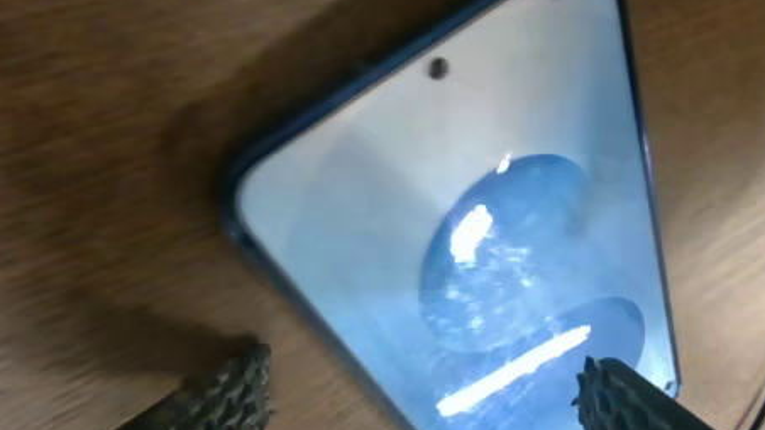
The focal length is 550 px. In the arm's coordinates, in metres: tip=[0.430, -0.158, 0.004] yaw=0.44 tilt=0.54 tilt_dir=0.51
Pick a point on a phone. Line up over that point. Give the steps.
Phone: at (440, 207)
Going straight down, the gripper lands at: (391, 339)
Offset right in the image ≈ 0.009 m
Offset up in the image ≈ 0.027 m
Image right, in the arm's axes = (cos(yaw), sin(yaw)) = (cos(0.44), sin(0.44)) = (0.905, 0.426)
Image up, in the arm's axes = (-sin(yaw), cos(yaw)) = (-0.426, 0.905)
Move = offset right * image right + offset up * image up = 0.009 * (0.905, 0.426) + 0.027 * (-0.426, 0.905) = (-0.003, 0.028) m
Goal = tip + move = (0.430, -0.158) + (-0.003, 0.028) = (0.427, -0.130) m
Length of the move = sqrt((-0.003)^2 + 0.028^2) = 0.028 m
Lined up to begin with (within 0.02 m)? 0.028 >= 0.02, so no
